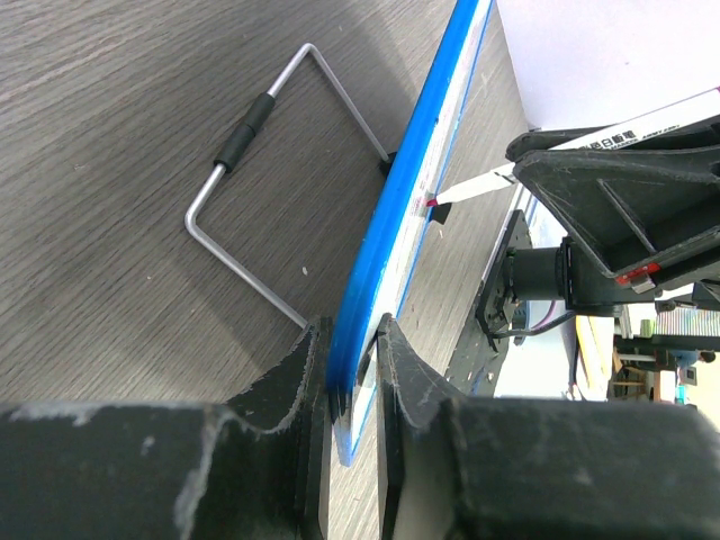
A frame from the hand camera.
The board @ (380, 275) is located 5.4cm from the end effector's fingertips.
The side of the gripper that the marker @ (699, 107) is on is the right.
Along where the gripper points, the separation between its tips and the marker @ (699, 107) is 8.9cm.
